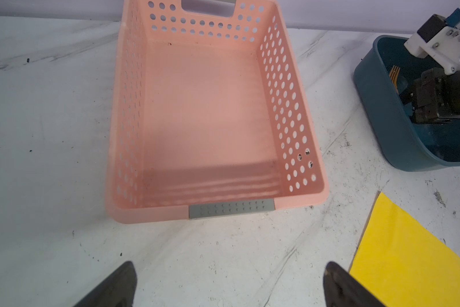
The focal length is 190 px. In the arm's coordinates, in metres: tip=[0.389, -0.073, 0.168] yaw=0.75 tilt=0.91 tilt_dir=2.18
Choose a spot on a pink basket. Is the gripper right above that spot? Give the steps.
Pink basket: pixel (209, 112)
Going straight down, the gripper lands at: (206, 265)
Offset right in the image ≈ -0.007 m
Offset up in the image ≈ 0.195 m
Image right, in the arm's axes = (cos(yaw), sin(yaw)) = (cos(0.75), sin(0.75)) = (0.732, 0.682)
Image up, in the arm's axes = (-sin(yaw), cos(yaw)) = (-0.682, 0.732)
Move = offset right * image right + offset up * image up = -0.007 * (0.732, 0.682) + 0.195 * (-0.682, 0.732) = (-0.138, 0.138) m
Goal = tip + move = (0.389, -0.073) + (-0.138, 0.138) = (0.251, 0.065) m
Length of the move = sqrt((-0.138)^2 + 0.138^2) = 0.195 m
Lined up (within 0.02 m)? 0.195 >= 0.02, so no
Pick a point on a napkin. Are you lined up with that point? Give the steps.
Napkin: pixel (418, 280)
Going straight down, the gripper lands at: (206, 265)
Offset right in the image ≈ 0.304 m
Offset up in the image ≈ -0.022 m
Image right, in the arm's axes = (cos(yaw), sin(yaw)) = (cos(0.75), sin(0.75)) = (0.732, 0.682)
Image up, in the arm's axes = (-sin(yaw), cos(yaw)) = (-0.682, 0.732)
Move = offset right * image right + offset up * image up = 0.304 * (0.732, 0.682) + (-0.022) * (-0.682, 0.732) = (0.238, 0.191) m
Goal = tip + move = (0.389, -0.073) + (0.238, 0.191) = (0.627, 0.118) m
Length of the move = sqrt(0.238^2 + 0.191^2) = 0.305 m
Lined up (within 0.02 m)? 0.305 >= 0.02, so no
